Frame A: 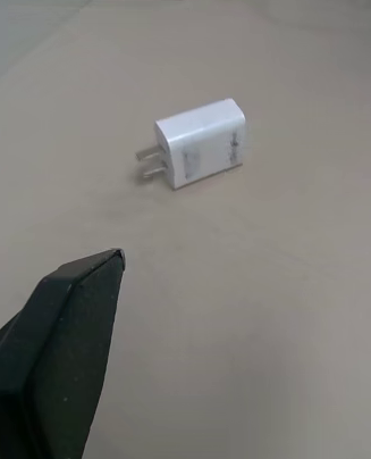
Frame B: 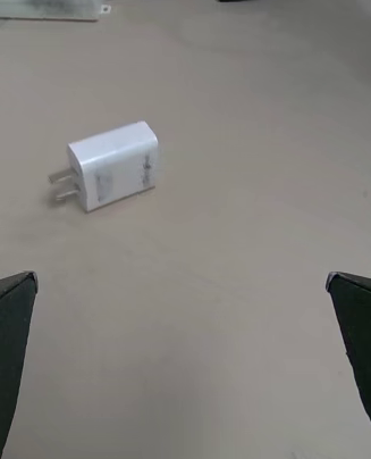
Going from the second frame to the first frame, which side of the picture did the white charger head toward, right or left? Right
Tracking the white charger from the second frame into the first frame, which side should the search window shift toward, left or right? Right
